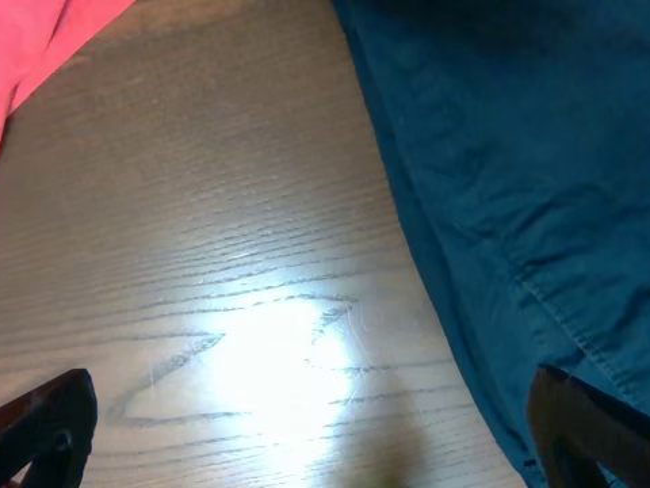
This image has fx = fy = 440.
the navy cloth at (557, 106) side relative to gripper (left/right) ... right
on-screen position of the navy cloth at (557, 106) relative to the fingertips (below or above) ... above
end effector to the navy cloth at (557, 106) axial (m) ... 0.163
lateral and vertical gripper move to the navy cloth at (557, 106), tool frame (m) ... 0.128 right; 0.041 up
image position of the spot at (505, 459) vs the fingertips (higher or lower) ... lower
